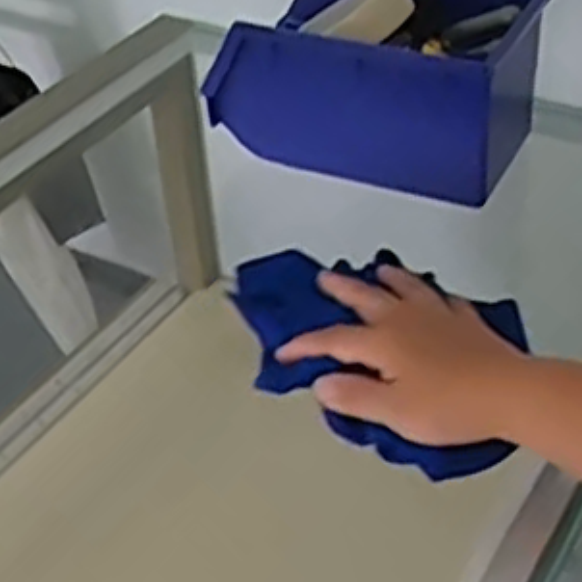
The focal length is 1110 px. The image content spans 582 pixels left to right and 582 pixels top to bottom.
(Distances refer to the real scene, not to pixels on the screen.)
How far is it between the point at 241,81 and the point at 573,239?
0.941 ft

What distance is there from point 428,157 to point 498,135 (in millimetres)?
137

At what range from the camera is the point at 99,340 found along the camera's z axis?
1161 mm

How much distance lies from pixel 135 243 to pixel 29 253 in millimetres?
366

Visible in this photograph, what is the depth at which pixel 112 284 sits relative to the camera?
2.11 meters

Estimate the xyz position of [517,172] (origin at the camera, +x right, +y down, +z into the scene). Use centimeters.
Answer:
(17.3, -9.1, 84.4)

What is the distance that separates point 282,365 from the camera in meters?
0.62

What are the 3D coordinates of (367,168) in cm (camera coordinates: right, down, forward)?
(5.2, -8.4, 75.7)

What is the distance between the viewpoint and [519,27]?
76.0 centimetres

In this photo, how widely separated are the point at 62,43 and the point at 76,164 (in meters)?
0.26

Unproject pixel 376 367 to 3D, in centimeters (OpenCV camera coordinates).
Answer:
(4.5, 4.0, 58.2)

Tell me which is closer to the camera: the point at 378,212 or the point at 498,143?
the point at 498,143

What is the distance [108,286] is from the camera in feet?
6.91

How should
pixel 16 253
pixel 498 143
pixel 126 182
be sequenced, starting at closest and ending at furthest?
pixel 498 143 < pixel 16 253 < pixel 126 182

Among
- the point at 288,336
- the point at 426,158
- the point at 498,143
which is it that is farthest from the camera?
the point at 498,143

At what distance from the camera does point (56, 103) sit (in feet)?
3.18

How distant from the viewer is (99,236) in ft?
6.91

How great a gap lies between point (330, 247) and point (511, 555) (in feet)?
1.33

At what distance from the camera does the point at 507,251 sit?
2.958 ft

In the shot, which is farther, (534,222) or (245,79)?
(534,222)

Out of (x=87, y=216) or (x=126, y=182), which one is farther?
(x=126, y=182)

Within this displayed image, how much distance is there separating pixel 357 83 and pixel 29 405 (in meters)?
0.50

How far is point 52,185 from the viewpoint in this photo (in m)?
1.74
